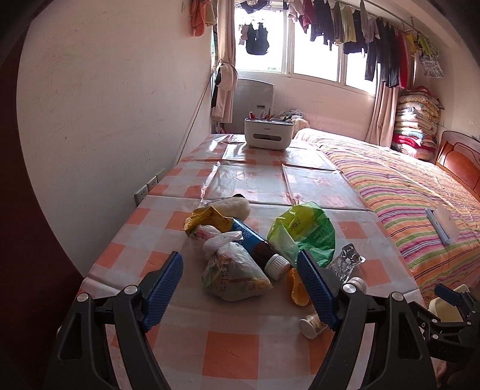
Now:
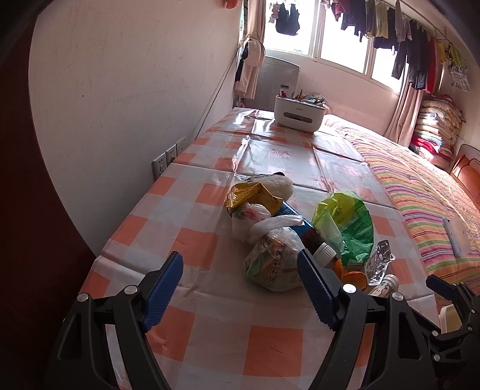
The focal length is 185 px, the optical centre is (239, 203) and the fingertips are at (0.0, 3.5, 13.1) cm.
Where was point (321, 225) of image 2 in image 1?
[275, 238]
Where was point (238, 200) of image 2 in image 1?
[191, 224]
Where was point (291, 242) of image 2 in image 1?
[236, 256]
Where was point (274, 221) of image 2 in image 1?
[220, 238]
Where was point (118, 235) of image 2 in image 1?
[101, 259]
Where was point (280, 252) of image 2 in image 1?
[226, 265]
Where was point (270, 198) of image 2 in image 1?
[221, 219]
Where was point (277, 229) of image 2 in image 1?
[224, 245]
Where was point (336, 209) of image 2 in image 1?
[294, 221]
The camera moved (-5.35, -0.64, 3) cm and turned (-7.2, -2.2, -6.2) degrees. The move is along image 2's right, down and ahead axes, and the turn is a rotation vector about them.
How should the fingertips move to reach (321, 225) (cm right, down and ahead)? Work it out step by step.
Same point in image 1: (275, 238)
Lens distortion: too large to triangulate
Estimated depth ≈ 23.3 cm
Right of the camera ≈ 11.1 cm
Down from the camera ≈ 2.9 cm
From the fingertips = (right, down, depth) - fingertips = (11.1, 2.9, 23.3) - (0.0, 3.5, 13.1) = (11.1, -0.6, 10.2) cm
If I closed now, would that point be between the fingertips? no
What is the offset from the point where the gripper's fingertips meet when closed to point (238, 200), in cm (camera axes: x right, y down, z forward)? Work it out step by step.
Same point in image 1: (191, 224)
Lens distortion: small
With the camera's turn undone = (191, 224) rotated by (7.2, 2.2, 6.2) degrees = (198, 196)
Parallax in x = 198 - 238 = -40 px
Pixels from centre = 198 - 239 = -41 px
Depth = (focal length * move right - pixels from centre * move ahead) / parallax = (185 * (-5.35) - (-41) * 3) / (-40) = (-989.75 - (-123)) / (-40) = -866.75 / (-40) = 21.7 cm
Right of the camera = (x - centre x) * depth / focal length = (238 - 239) * 21.7 / 185 = -0.1 cm
Down from the camera = (y - centre y) * depth / focal length = (200 - 203) * 21.7 / 185 = -0.4 cm
From the fingertips = (right, down, depth) - fingertips = (-0.1, -0.4, 21.7) - (0.0, 3.5, 13.1) = (-0.1, -3.9, 8.6) cm
If I closed now, would that point be between the fingertips? no
